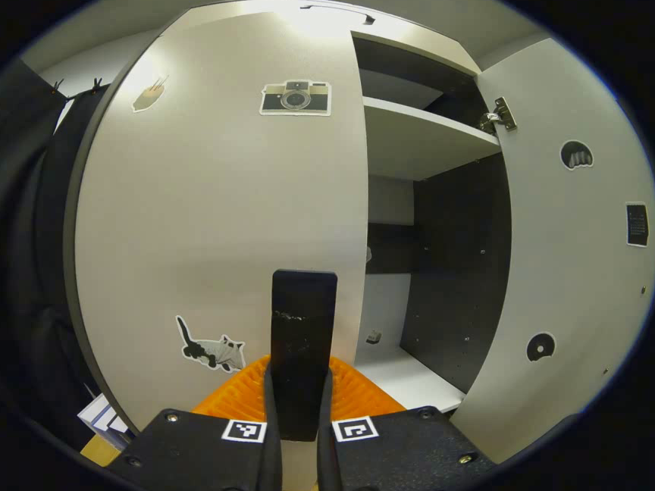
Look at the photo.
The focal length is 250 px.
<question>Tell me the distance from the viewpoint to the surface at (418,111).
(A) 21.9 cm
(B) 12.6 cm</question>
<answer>(A) 21.9 cm</answer>
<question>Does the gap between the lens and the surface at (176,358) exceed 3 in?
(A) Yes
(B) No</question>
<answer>(A) Yes</answer>
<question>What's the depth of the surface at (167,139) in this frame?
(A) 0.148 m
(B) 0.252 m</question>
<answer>(A) 0.148 m</answer>
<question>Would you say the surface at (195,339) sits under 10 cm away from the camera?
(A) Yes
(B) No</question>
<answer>(B) No</answer>
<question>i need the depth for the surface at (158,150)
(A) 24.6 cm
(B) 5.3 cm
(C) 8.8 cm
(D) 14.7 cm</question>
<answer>(D) 14.7 cm</answer>
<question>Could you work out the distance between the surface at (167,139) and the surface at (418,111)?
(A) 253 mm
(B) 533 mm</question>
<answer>(A) 253 mm</answer>
